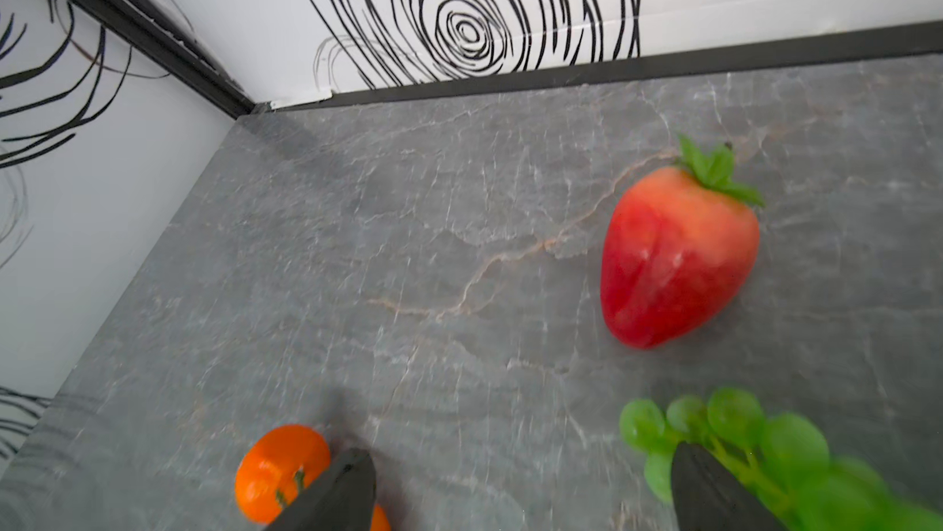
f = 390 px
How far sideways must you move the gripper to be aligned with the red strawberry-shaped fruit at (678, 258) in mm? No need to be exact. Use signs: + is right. 61
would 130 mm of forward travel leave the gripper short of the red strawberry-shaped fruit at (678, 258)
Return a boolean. false
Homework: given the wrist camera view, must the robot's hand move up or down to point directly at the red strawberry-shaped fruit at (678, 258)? up
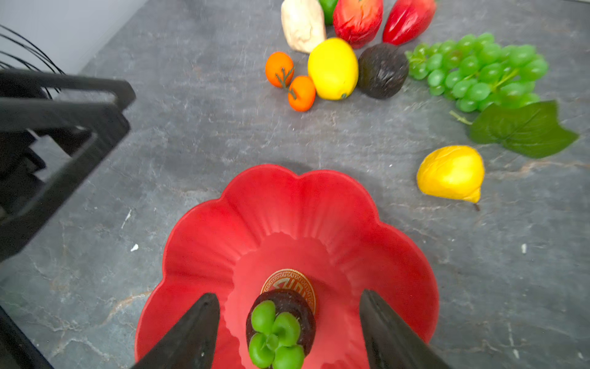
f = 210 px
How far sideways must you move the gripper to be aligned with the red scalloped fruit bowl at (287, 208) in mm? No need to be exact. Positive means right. 2
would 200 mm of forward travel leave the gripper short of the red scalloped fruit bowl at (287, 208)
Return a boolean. false
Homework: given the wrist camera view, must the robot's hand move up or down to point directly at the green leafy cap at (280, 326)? down
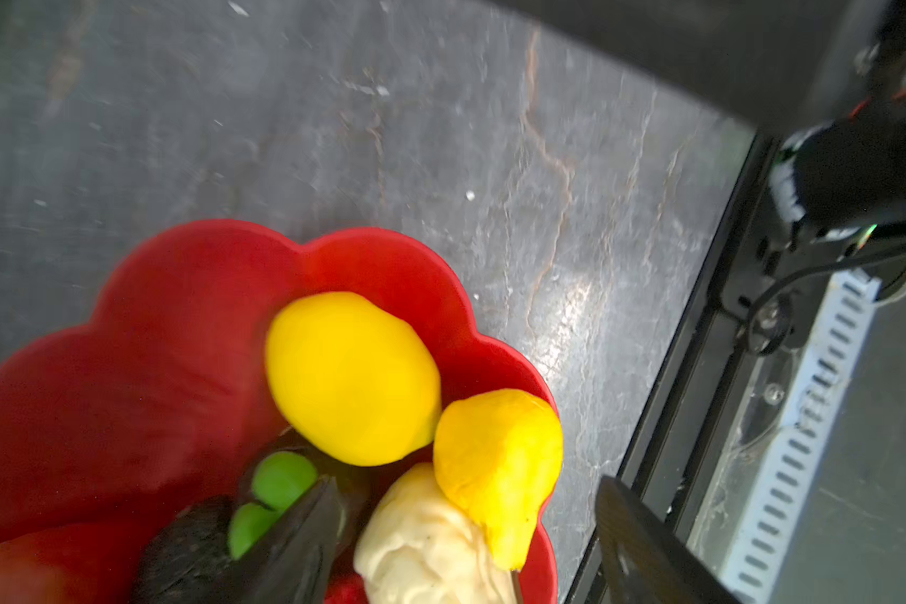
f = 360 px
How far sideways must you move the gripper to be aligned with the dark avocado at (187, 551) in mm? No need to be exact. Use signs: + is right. -119
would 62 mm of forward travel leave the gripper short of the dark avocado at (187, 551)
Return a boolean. false
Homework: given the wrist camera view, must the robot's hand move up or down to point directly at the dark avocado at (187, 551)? down
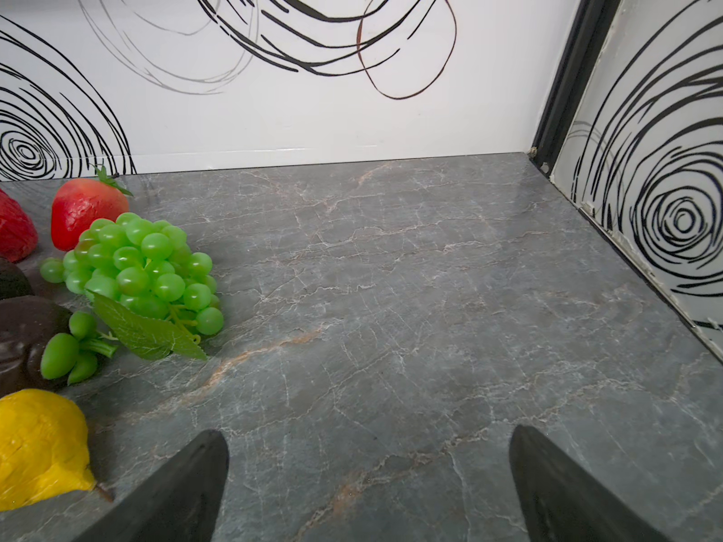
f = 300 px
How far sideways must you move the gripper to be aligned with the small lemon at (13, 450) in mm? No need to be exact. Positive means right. -159
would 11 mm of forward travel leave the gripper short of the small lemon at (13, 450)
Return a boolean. true
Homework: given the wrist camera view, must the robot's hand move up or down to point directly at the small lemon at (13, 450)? down
